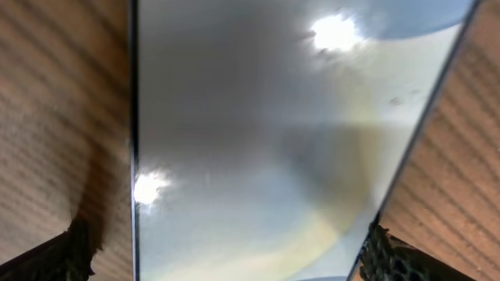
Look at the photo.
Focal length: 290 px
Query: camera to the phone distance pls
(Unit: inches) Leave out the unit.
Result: 3
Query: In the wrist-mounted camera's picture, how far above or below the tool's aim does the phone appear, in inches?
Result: up: 2
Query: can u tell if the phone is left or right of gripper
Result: right
